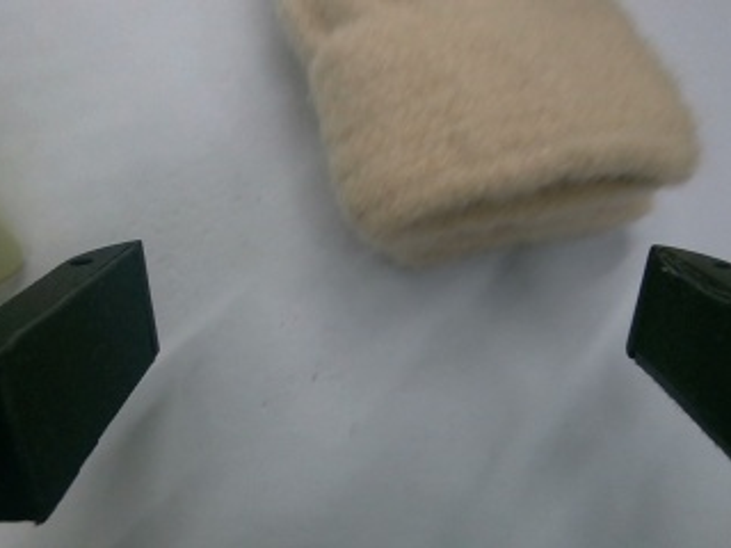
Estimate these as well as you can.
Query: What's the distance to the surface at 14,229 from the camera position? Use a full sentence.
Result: Measured from the camera, the surface at 14,229 is 12.0 centimetres away.
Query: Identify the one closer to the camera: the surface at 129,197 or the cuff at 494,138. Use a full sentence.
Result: In the comparison between the surface at 129,197 and the cuff at 494,138, the closer to the camera is the cuff at 494,138.
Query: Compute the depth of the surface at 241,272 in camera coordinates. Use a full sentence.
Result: From the lens, the surface at 241,272 is about 11.9 centimetres away.
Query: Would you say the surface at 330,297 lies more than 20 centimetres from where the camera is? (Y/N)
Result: N.
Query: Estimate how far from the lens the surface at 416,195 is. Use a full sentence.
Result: The estimated depth of the surface at 416,195 from the camera is 8.9 centimetres.
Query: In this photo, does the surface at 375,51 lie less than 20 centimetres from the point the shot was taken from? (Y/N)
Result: Y.
